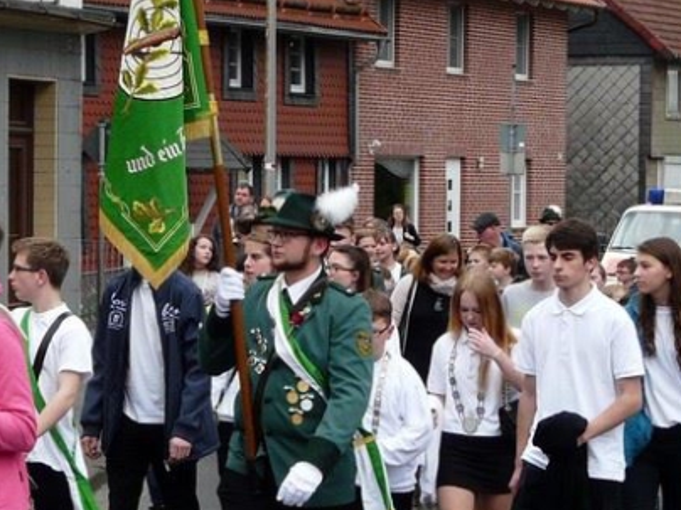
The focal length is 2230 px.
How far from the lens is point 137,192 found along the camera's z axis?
320 inches

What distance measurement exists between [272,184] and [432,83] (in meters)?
13.9

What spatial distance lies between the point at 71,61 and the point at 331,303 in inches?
797

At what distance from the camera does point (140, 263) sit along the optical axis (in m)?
8.24

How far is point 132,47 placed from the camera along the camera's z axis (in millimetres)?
8116

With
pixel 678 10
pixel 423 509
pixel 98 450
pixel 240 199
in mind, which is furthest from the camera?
pixel 678 10

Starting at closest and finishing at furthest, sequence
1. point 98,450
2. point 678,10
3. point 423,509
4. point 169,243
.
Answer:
point 169,243 → point 98,450 → point 423,509 → point 678,10

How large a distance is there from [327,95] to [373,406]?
94.6 feet

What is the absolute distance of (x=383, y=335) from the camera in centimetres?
1055

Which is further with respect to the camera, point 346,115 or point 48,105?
point 346,115

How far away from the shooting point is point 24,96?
2749 cm

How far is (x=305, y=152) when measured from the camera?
38.3 meters

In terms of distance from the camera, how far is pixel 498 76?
45.4m

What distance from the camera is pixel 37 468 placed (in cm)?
900

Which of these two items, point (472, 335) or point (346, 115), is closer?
point (472, 335)

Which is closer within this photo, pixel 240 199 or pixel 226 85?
pixel 240 199

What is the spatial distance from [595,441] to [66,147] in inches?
779

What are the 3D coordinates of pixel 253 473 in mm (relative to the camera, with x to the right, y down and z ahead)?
(-304, 768, 7801)

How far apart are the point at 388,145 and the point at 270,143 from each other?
1236 centimetres

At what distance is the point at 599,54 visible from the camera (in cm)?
5612

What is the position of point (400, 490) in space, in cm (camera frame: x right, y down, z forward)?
(28, 109, 1028)

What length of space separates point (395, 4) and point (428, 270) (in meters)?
28.7

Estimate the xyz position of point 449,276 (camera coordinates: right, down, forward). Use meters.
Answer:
(0.64, 0.13, 13.19)
